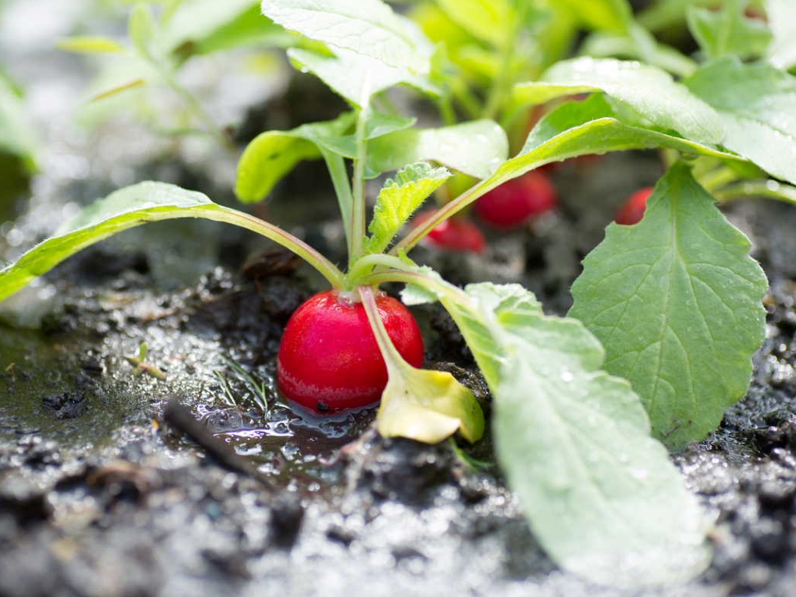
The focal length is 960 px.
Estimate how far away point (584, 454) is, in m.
0.15
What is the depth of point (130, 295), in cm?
22.0
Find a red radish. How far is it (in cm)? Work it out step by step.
Pixel: (341, 351)
Edge pixels: (276, 378), (414, 321)
Size in pixels = sqrt((414 - 276)**2 + (378 - 321)**2) = 149 px
True size ~ 2.8 cm
Depth = focal length * true size / size in pixels = 960 * 2.8 / 149 = 18.0 cm
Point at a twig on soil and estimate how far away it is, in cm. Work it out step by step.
Pixel: (211, 443)
Edge pixels: (165, 406), (276, 491)
Size in pixels = sqrt((276 - 165)**2 + (491 - 406)**2) = 140 px
True size ~ 2.4 cm
Depth = focal length * true size / size in pixels = 960 * 2.4 / 140 = 16.5 cm
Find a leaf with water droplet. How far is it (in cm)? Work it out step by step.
Pixel: (579, 444)
Edge pixels: (474, 284), (665, 582)
Size in pixels = sqrt((665 - 474)**2 + (582 - 284)**2) = 354 px
True size ~ 5.5 cm
Depth = focal length * true size / size in pixels = 960 * 5.5 / 354 = 14.9 cm
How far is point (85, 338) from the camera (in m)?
0.21
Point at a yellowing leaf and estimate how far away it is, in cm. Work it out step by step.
Pixel: (427, 407)
Edge pixels: (381, 398), (483, 417)
Size in pixels = sqrt((483 - 381)**2 + (417 - 398)**2) = 104 px
True size ~ 1.8 cm
Depth = focal length * true size / size in pixels = 960 * 1.8 / 104 = 16.6 cm
